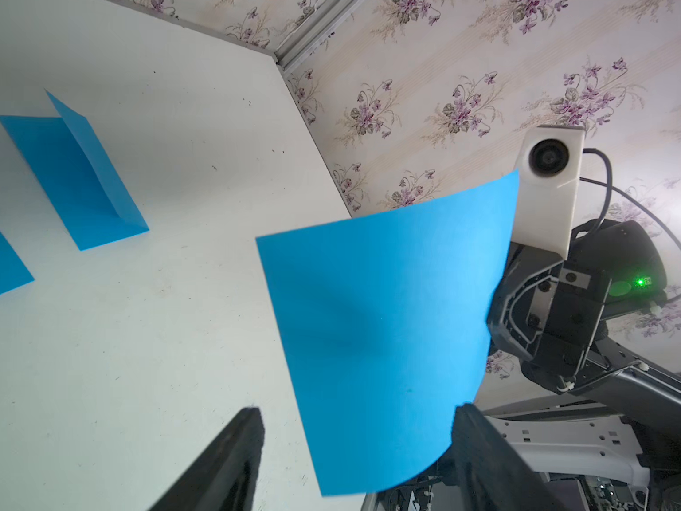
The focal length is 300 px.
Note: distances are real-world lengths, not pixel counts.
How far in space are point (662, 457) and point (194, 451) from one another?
499 millimetres

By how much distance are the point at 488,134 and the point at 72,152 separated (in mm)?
683

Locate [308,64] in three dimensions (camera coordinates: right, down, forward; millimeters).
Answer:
(-74, -439, 728)

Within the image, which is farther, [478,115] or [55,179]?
[478,115]

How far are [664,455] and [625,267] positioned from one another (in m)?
0.259

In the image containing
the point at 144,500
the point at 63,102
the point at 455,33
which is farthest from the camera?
the point at 455,33

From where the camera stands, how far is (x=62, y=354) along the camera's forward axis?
245mm

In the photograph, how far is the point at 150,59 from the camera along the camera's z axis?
400 mm

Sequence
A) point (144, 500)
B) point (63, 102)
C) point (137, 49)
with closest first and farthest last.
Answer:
point (144, 500)
point (63, 102)
point (137, 49)

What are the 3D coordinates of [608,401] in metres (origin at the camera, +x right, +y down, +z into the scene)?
(0.268, 0.136, 0.281)

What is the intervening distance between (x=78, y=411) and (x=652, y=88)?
2.969 feet

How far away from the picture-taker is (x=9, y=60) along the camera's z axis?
28.0 centimetres

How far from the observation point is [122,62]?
0.366m

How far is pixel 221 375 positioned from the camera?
337 millimetres

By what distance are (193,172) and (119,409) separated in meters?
0.256

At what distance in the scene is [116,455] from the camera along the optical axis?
251mm

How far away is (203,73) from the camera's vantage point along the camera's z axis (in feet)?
1.542

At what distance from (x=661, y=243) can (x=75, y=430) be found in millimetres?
935

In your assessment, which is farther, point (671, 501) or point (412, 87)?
point (412, 87)

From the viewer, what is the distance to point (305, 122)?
27.70 inches

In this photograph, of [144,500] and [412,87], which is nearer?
[144,500]

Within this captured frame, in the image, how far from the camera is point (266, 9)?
0.586 m

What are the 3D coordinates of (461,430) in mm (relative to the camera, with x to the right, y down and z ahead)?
(37, 50, 89)
